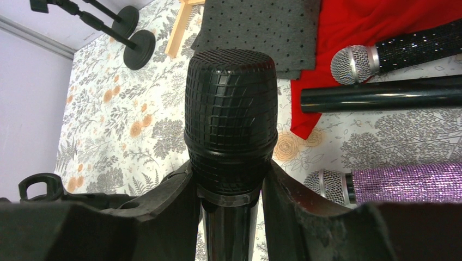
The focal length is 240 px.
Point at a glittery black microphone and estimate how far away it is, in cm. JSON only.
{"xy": [419, 47], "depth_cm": 25.8}
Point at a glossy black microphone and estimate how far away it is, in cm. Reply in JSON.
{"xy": [231, 86], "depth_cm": 8.5}
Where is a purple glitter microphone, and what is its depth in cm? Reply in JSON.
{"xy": [424, 183], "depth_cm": 23.3}
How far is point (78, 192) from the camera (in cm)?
62.0
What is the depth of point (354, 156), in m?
0.30
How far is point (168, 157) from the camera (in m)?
0.48
